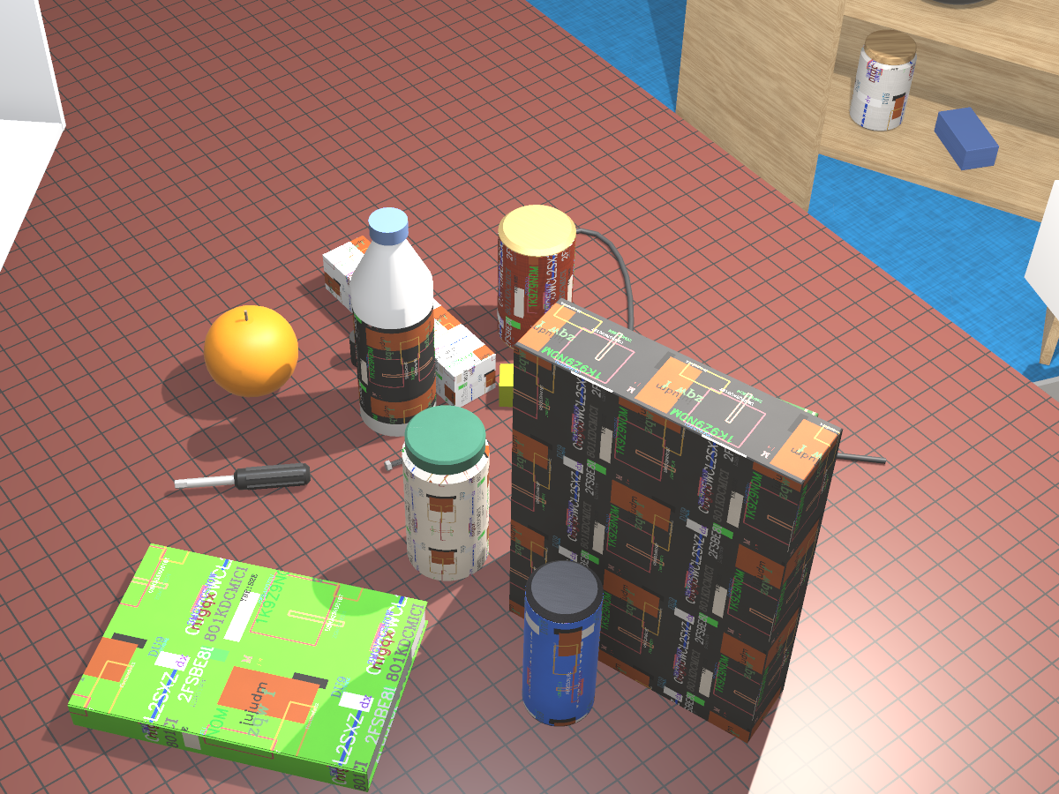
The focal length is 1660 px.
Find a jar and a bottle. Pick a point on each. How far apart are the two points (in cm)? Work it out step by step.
Jar: pixel (446, 492), depth ~ 121.2 cm
Bottle: pixel (393, 327), depth ~ 130.8 cm
Gap in the image plane ~ 13.3 cm
Depth gap = 130.8 - 121.2 = 9.6 cm
Straight-line distance = sqrt(gap in the image plane**2 + depth gap**2) = sqrt(13.3**2 + 9.6**2) = 16.4 cm
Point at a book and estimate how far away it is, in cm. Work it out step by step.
Pixel: (253, 666)
Edges: (106, 630), (401, 697)
Span in the image = sqrt((401 - 106)**2 + (697 - 630)**2) = 303 px
Actual span ~ 22.4 cm
Distance from the camera = focal length * actual span / span in the image = 1660 * 22.4 / 303 = 122.7 cm
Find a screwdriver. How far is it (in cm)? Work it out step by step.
Pixel: (255, 477)
Edges: (174, 484), (310, 473)
Span in the image = sqrt((310 - 174)**2 + (484 - 473)**2) = 136 px
Actual span ~ 10.9 cm
Distance from the camera = focal length * actual span / span in the image = 1660 * 10.9 / 136 = 133.0 cm
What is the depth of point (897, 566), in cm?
131.3
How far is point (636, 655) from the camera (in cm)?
121.0
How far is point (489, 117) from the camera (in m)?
1.709
